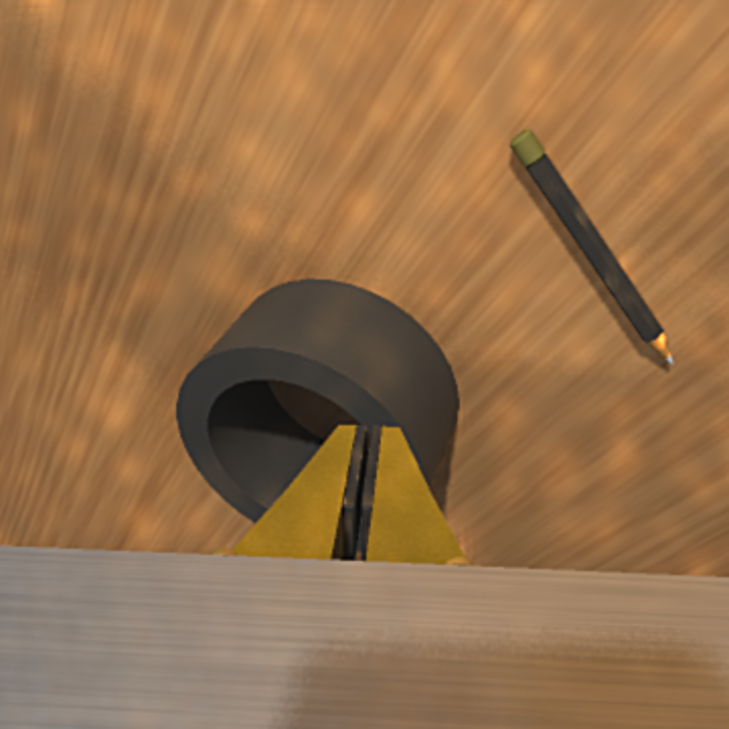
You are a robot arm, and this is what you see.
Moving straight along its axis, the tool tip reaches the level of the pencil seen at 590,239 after 9 centimeters.
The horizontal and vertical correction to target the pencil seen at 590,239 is 6 centimeters to the right and 2 centimeters up.
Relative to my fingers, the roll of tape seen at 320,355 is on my left.
